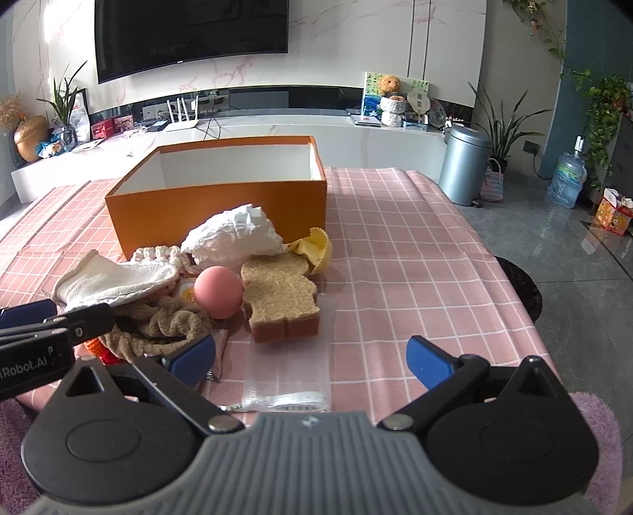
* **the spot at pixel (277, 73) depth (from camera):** 1420 millimetres.
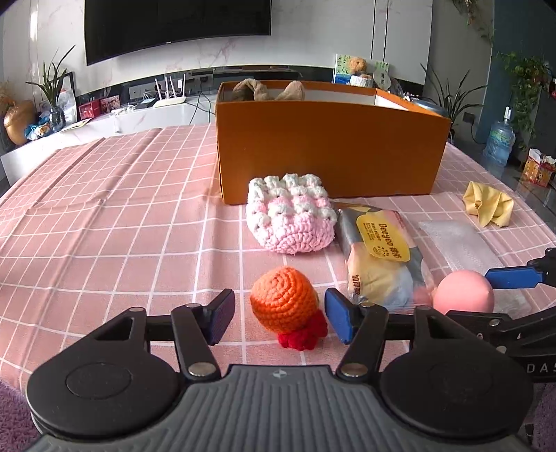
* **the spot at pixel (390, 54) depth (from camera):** 1370 millimetres.
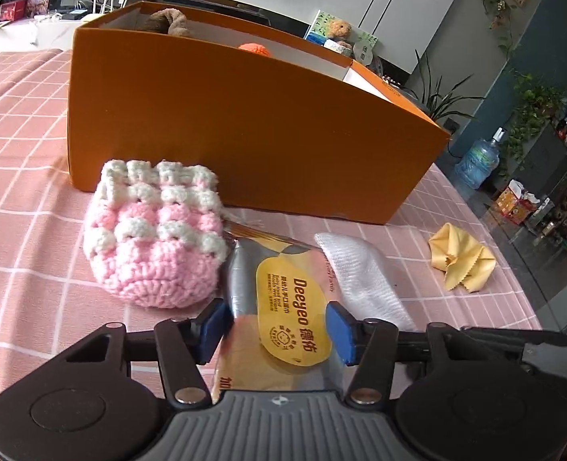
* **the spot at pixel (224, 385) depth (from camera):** 119 millimetres.
